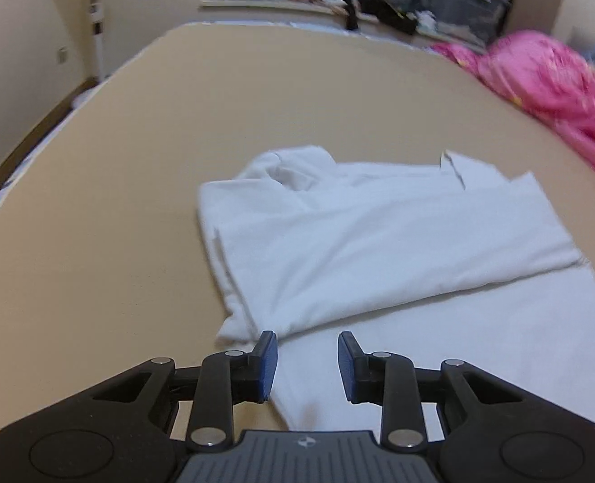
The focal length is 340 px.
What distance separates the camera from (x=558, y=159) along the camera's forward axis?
2.178 ft

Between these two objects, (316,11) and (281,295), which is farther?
(316,11)

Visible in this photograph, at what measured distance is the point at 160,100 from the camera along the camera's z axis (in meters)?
0.473

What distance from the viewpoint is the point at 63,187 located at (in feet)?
0.994

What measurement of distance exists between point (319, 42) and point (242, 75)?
495 mm

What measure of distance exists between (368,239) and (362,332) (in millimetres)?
82

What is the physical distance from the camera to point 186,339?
213 millimetres

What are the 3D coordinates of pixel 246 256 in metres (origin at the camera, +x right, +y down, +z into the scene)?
(-0.037, 0.011, 0.240)

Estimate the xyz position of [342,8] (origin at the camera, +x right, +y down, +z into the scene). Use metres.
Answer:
(0.249, -1.364, 1.595)

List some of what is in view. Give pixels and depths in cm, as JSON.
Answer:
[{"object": "standing fan", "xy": [93, 12], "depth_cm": 123.5}, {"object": "pink quilt", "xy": [565, 88], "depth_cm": 81.1}, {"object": "tan bed sheet", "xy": [138, 184], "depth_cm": 31.9}, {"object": "white shirt", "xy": [386, 246], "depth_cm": 27.7}]

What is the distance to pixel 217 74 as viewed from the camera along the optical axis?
58.4 cm

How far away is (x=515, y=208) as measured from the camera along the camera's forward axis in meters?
0.368

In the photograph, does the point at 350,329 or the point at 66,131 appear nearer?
the point at 350,329

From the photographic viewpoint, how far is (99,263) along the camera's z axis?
0.244m

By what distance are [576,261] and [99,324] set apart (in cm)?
54.2

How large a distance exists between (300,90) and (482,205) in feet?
1.251

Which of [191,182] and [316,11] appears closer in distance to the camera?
[191,182]

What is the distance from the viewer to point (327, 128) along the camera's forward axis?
46.5 centimetres
